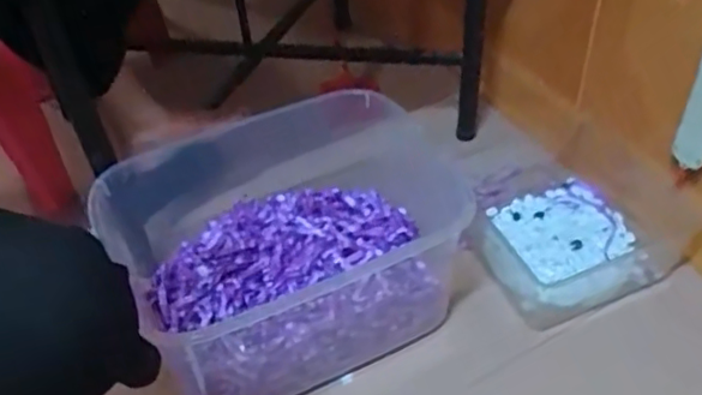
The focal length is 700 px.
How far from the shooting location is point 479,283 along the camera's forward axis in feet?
3.854

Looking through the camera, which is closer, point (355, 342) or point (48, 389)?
point (48, 389)

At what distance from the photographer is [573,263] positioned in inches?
45.58

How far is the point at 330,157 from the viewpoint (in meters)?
1.427

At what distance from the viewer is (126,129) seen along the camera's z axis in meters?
1.092

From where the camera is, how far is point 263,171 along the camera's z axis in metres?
1.394

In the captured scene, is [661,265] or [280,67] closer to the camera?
[661,265]

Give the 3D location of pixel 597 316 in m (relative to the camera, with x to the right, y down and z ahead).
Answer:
(0.388, 0.187, 1.082)

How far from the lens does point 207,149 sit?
1.297 metres

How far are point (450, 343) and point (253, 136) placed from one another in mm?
466

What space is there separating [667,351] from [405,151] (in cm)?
64.2

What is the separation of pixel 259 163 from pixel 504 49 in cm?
52.4

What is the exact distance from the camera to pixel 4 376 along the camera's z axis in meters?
0.555

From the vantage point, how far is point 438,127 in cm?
143.9

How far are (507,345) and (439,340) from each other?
0.104m

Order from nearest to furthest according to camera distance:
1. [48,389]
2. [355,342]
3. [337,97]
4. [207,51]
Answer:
[48,389], [355,342], [337,97], [207,51]

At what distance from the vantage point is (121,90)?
3.477 feet

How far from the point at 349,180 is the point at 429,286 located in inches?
15.92

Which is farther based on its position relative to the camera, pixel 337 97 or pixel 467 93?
pixel 467 93

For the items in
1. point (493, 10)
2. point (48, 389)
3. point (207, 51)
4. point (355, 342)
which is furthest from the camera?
point (207, 51)

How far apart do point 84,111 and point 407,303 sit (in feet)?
1.800

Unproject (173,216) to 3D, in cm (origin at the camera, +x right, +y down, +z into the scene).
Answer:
(-33.9, 3.7, 135.2)

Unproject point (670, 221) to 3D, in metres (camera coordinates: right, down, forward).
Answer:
(0.526, 0.039, 1.125)
